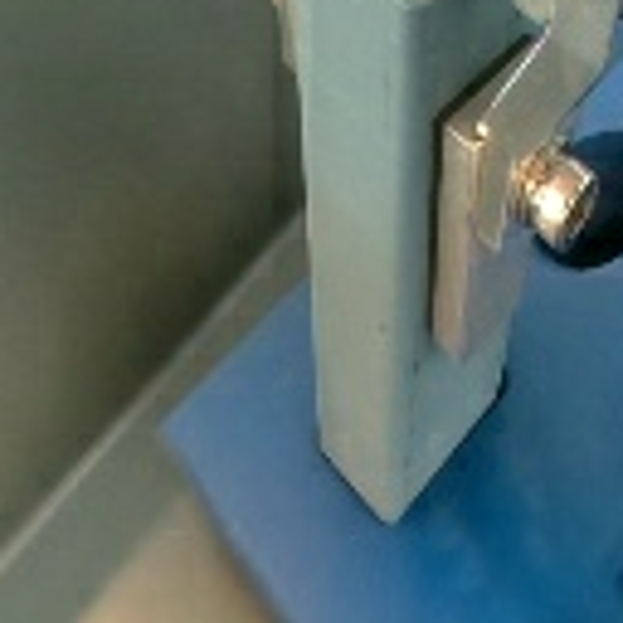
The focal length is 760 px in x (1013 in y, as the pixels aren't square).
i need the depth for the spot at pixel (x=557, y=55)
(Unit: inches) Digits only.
4.0
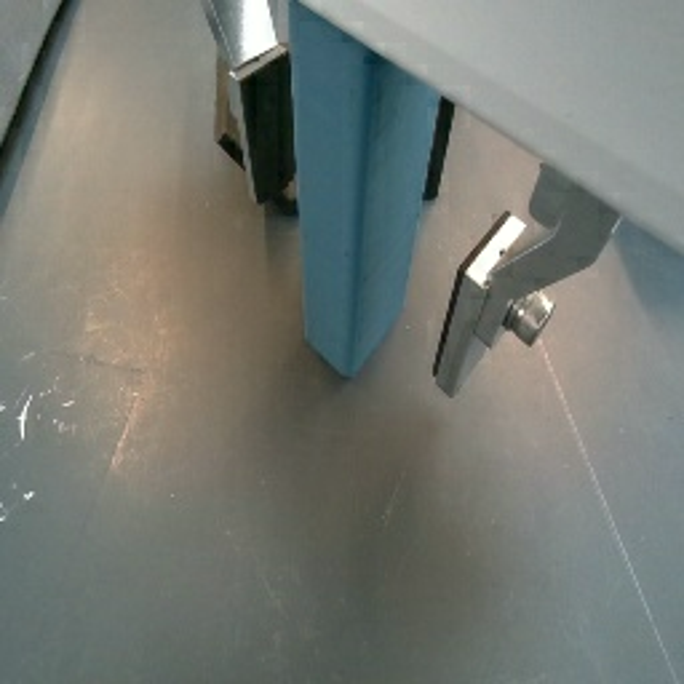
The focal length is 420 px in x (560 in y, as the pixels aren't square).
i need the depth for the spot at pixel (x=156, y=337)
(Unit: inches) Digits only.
6.9
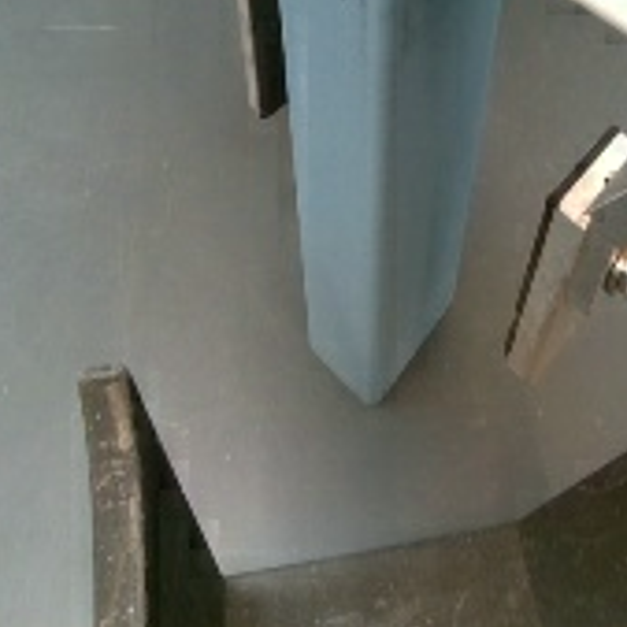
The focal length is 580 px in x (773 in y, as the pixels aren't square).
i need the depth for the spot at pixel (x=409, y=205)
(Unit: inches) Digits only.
4.8
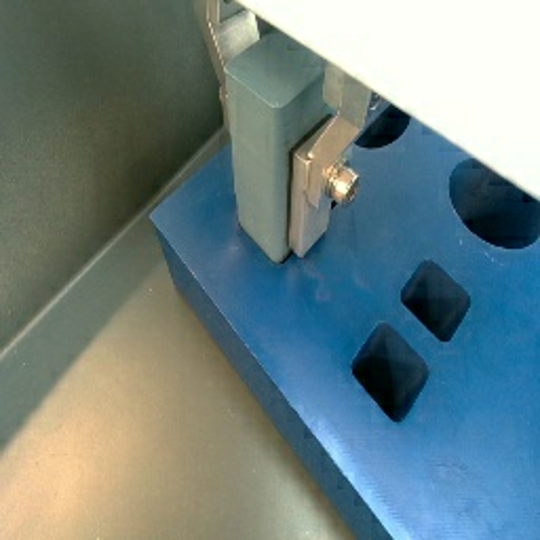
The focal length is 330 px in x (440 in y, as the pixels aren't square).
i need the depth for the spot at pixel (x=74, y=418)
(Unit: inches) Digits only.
6.3
